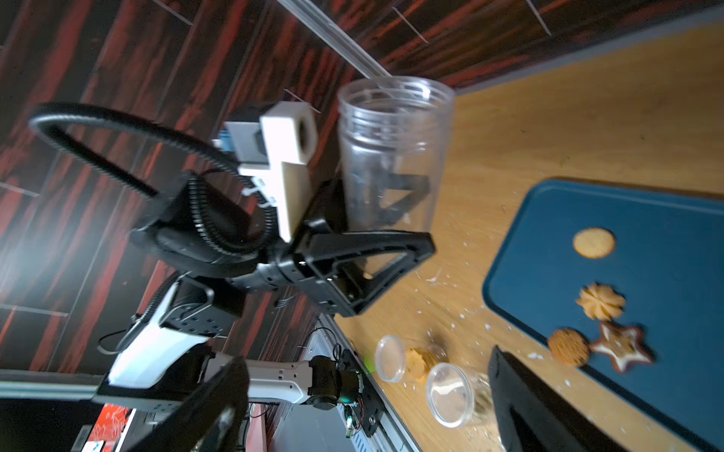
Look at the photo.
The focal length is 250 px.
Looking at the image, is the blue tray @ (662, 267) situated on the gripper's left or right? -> Right
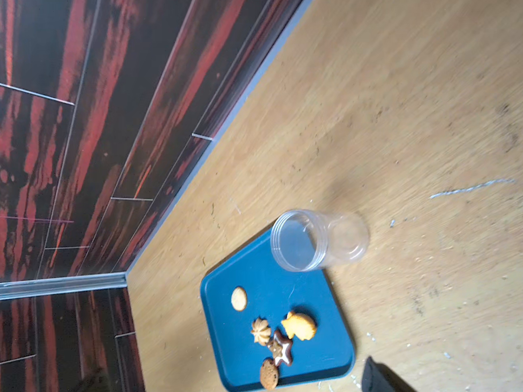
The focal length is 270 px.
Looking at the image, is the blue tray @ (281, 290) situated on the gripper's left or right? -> Right
